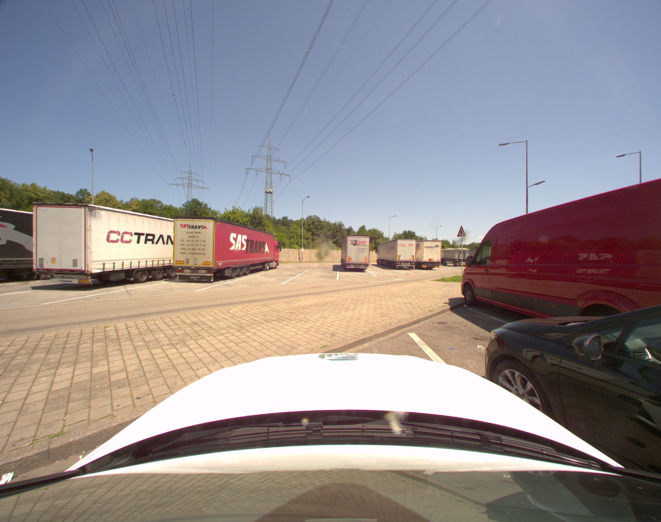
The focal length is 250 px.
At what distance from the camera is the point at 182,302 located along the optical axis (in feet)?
29.2

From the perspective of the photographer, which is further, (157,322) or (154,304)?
(154,304)

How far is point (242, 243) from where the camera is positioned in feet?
63.3

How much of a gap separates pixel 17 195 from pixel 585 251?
11989 centimetres

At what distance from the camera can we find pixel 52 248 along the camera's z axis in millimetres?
11480

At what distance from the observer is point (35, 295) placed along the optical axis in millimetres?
10560

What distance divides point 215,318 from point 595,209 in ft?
24.4

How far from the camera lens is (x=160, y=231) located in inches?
629

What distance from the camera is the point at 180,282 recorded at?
51.2ft

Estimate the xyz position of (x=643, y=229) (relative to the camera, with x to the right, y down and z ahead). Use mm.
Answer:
(4010, -385, 3221)

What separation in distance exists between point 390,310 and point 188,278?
13.5m

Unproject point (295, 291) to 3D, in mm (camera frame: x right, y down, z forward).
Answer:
(-1856, 1494, 11645)

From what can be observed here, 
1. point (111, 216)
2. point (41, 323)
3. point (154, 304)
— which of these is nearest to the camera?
point (41, 323)

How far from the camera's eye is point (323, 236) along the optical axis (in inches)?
2293

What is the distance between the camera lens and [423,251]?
32.8 metres

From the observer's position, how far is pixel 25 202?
73.1 meters

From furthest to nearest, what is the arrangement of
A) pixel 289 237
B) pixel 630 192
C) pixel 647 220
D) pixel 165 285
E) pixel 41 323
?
pixel 289 237, pixel 165 285, pixel 41 323, pixel 630 192, pixel 647 220

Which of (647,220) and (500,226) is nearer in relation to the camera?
(647,220)

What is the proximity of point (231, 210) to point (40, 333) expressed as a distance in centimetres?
4340

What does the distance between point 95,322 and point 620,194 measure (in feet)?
34.4

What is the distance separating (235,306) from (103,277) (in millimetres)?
9786

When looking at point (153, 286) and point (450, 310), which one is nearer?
point (450, 310)

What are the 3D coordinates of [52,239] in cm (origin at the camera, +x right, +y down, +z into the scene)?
(-1312, -90, 1149)
